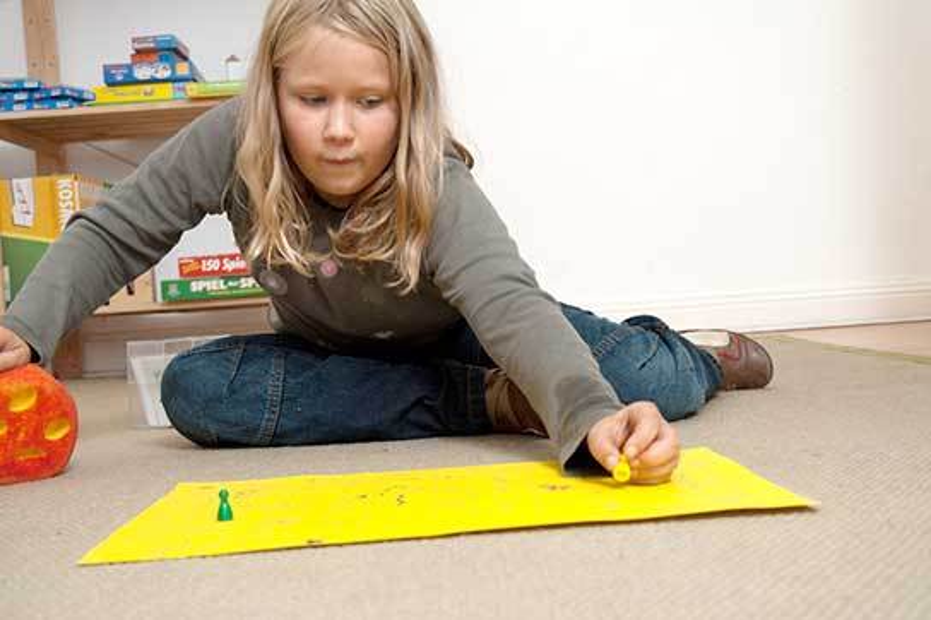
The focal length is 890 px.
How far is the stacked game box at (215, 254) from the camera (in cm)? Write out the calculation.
Edge pixels: (155, 291), (263, 291)
Physical size ≈ 19.9 cm
Size in the image = 263 − 155 = 108 px
Distance = focal length × physical size ÷ size in the image = 890 × 19.9 ÷ 108 = 164.0 cm
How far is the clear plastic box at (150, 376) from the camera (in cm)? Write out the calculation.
Edge pixels: (221, 335), (144, 425)
Physical size ≈ 14.1 cm
Size in the image = √((221 − 144)² + (425 − 335)²) = 118 px
Distance = focal length × physical size ÷ size in the image = 890 × 14.1 ÷ 118 = 106.3 cm
